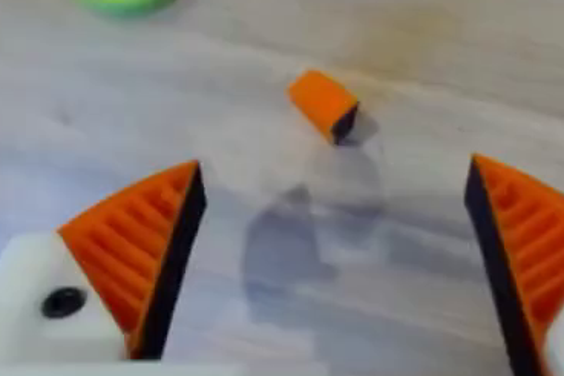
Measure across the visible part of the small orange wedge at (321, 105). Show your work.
Real span ≈ 2.3 cm
Edges: (309, 118), (342, 86)
Span in pixels = sqrt((342 - 309)^2 + (118 - 86)^2) = 46 px
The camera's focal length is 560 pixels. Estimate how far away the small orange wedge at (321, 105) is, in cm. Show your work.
Distance from the camera = focal length * real span / span in pixels = 560 * 2.3 / 46 = 28.0 cm
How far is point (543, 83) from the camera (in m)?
0.356
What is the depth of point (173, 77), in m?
0.362
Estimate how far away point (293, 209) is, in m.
0.352
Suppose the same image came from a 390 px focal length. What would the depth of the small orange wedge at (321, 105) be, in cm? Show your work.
Distance from the camera = focal length * real span / span in pixels = 390 * 2.3 / 46 = 19.5 cm
